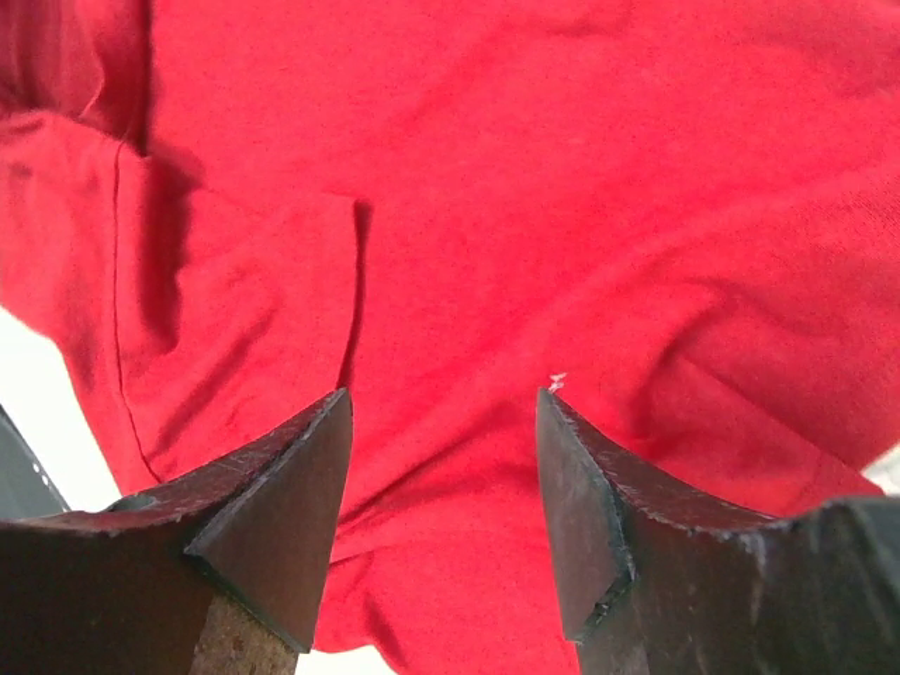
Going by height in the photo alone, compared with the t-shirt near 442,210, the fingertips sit lower.
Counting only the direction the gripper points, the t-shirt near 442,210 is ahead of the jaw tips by 4.9 inches.
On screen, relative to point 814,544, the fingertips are higher.
